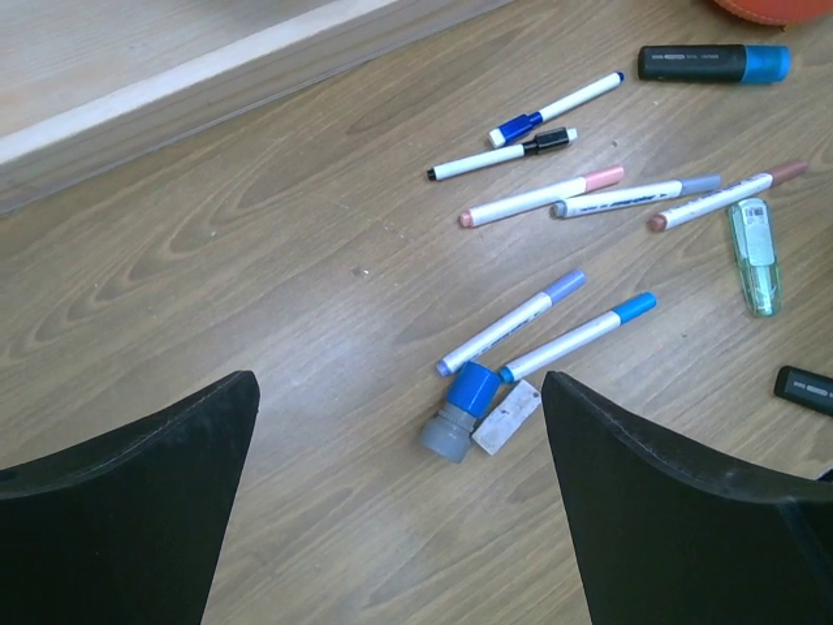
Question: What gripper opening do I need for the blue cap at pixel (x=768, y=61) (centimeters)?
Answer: 3.2 centimetres or so.

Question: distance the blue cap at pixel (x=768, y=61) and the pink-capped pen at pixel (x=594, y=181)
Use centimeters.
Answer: Best guess: 15.6 centimetres.

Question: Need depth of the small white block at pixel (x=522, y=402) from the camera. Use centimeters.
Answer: I'd say 35.0 centimetres.

